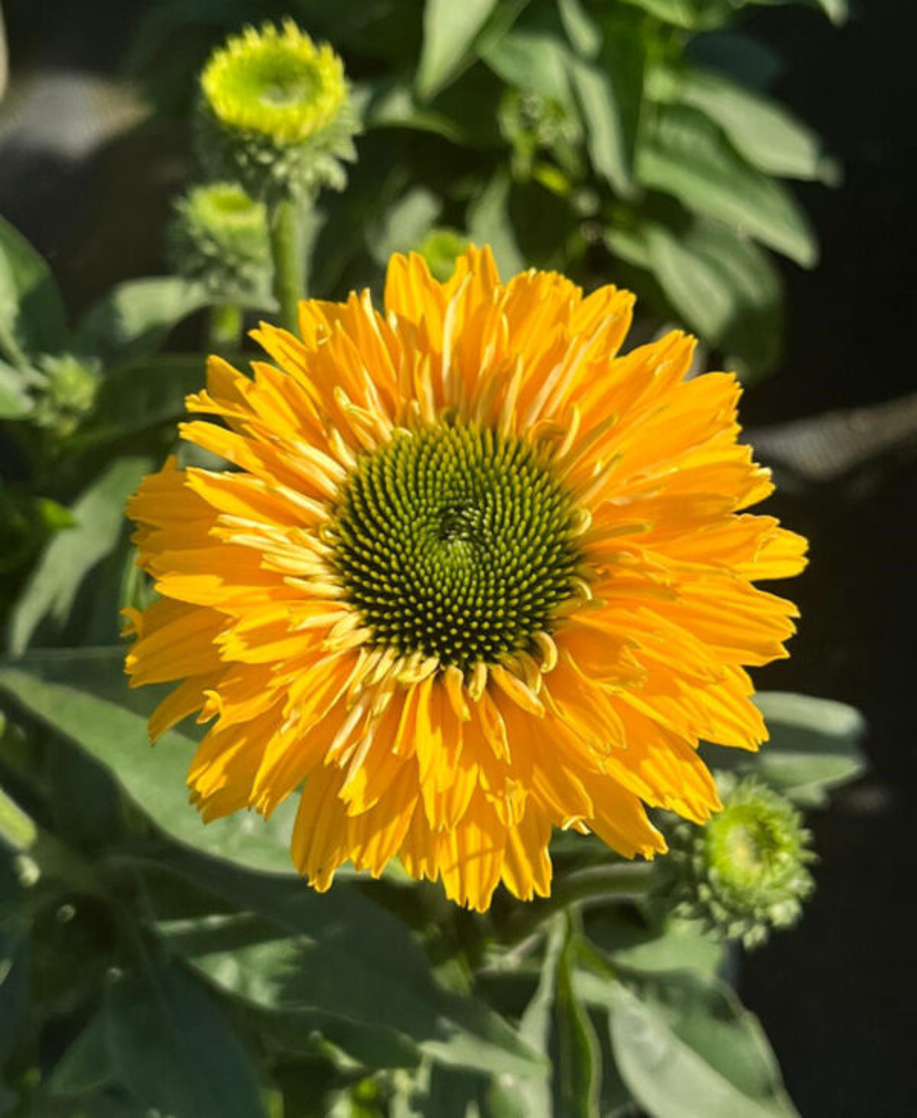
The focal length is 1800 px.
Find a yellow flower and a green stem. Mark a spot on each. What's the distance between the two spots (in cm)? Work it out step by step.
Yellow flower: pixel (462, 578), depth ≈ 23.2 cm
Green stem: pixel (288, 260), depth ≈ 27.2 cm
Gap in the image plane ≈ 5.4 cm
Depth gap = 27.2 - 23.2 = 4.0 cm
Total distance = √(gap in the image plane² + depth gap²) = √(5.4² + 4.0²) = 6.7 cm
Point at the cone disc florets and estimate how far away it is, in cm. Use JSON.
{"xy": [454, 542], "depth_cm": 23.5}
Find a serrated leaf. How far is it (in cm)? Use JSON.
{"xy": [75, 552], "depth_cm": 28.9}
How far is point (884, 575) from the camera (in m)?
0.389
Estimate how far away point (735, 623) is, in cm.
21.3
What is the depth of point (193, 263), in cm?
29.3
